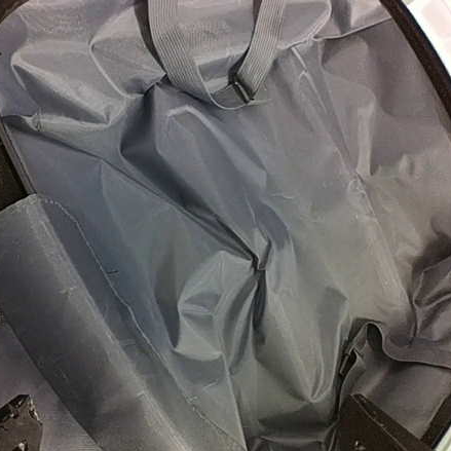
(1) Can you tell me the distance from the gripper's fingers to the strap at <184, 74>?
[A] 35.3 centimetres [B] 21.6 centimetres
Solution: B
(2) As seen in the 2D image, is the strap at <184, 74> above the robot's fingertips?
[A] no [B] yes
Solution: B
